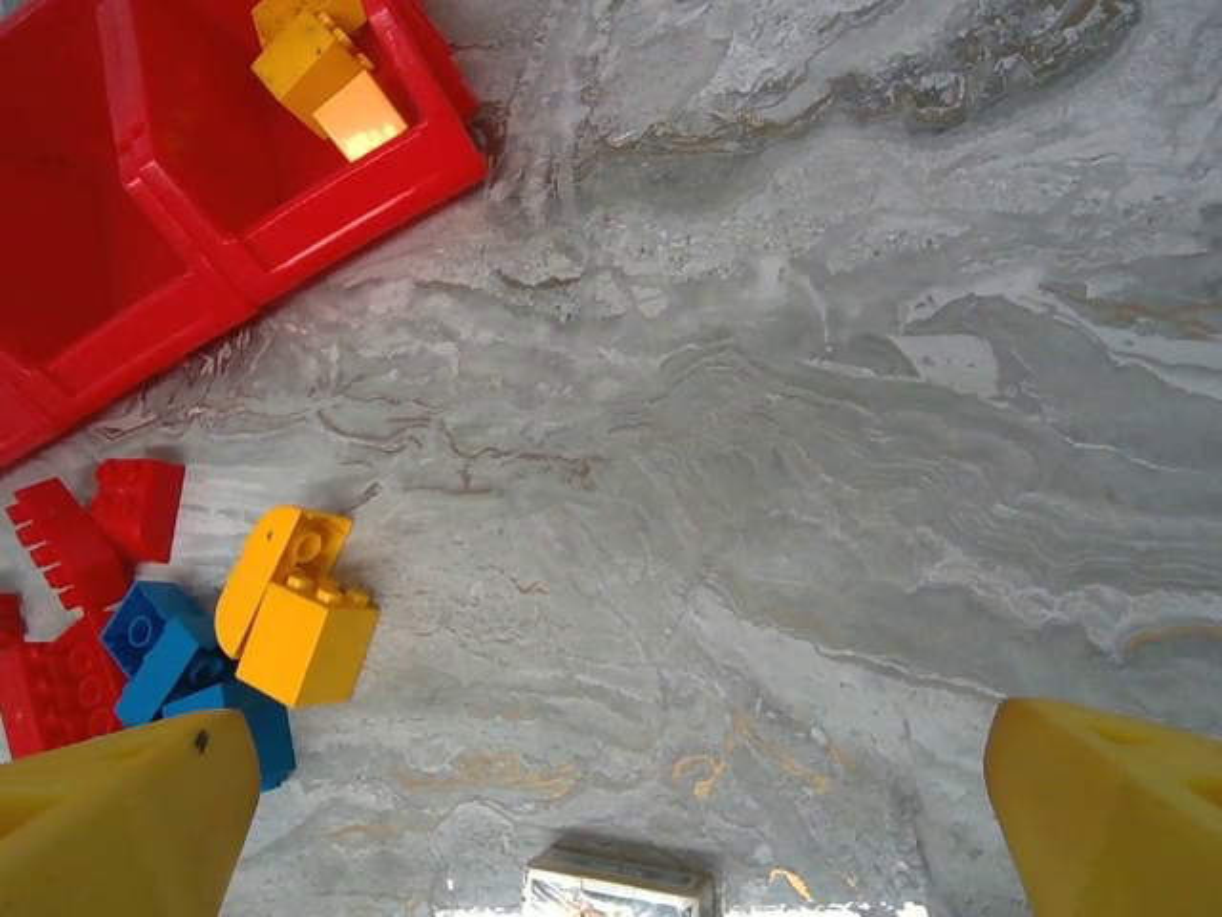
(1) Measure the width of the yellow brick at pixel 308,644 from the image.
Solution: 4.3 centimeters.
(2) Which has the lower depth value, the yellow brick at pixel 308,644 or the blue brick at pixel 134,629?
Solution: The yellow brick.
